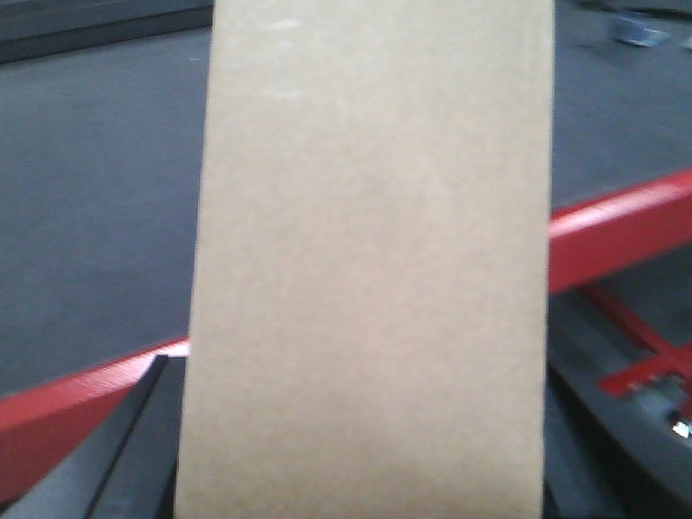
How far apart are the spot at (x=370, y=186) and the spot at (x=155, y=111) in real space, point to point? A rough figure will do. Approximately 873 millimetres.
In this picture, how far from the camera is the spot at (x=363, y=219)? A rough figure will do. Approximately 76 millimetres.
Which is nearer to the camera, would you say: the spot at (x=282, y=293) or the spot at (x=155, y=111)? The spot at (x=282, y=293).
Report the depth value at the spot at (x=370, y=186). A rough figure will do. Approximately 76 millimetres.
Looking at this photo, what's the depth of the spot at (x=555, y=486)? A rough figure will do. Approximately 76 millimetres.
